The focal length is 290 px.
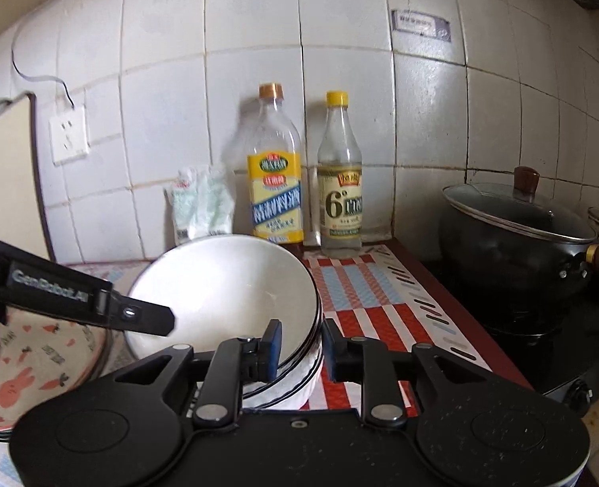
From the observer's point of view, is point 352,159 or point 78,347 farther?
point 352,159

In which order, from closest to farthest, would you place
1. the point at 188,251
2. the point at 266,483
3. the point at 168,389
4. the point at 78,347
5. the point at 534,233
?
the point at 266,483
the point at 168,389
the point at 188,251
the point at 78,347
the point at 534,233

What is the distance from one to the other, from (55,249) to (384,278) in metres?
0.631

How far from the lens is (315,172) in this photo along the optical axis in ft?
1.549

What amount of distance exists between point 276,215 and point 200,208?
0.125 m

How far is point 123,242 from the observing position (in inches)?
18.94

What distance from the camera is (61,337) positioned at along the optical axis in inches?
9.05

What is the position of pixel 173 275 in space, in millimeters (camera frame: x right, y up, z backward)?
(-84, -21, -185)

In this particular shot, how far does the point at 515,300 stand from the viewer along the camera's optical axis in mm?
288

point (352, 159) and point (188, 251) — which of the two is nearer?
point (188, 251)

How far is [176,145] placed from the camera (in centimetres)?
43.3

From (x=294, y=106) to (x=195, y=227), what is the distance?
0.245 m

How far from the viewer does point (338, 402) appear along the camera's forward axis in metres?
0.206

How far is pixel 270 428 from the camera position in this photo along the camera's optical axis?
0.052 m

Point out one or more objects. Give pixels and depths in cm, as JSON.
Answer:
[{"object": "lidded pot", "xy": [514, 243], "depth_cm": 26.9}]

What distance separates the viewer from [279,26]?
0.377m

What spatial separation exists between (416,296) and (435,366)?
11.58 inches

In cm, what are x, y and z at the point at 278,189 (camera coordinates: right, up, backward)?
(-3.0, 7.5, -40.7)
